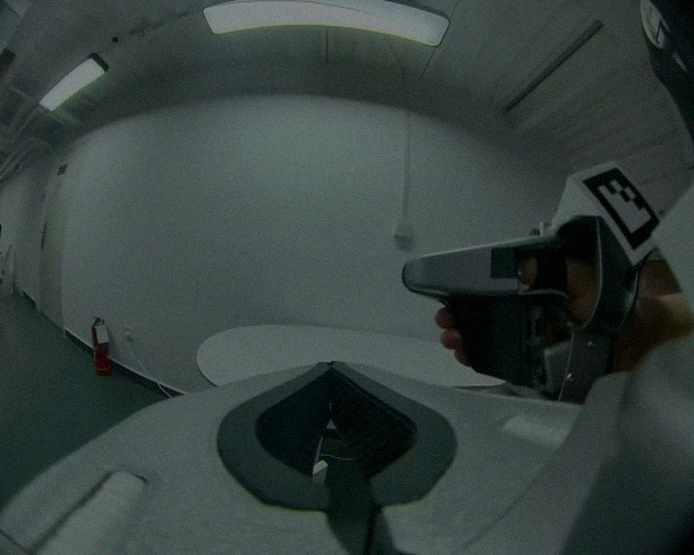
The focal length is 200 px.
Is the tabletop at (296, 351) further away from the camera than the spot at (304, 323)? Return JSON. {"value": false}
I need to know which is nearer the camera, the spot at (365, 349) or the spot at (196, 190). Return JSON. {"value": "spot at (365, 349)"}
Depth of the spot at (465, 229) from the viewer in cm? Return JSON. {"value_cm": 109.1}
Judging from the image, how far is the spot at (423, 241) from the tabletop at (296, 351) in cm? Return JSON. {"value_cm": 86.6}
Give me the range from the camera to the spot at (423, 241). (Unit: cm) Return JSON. {"value_cm": 106.9}
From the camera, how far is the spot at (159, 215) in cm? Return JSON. {"value_cm": 92.8}
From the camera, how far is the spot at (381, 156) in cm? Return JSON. {"value_cm": 102.5}
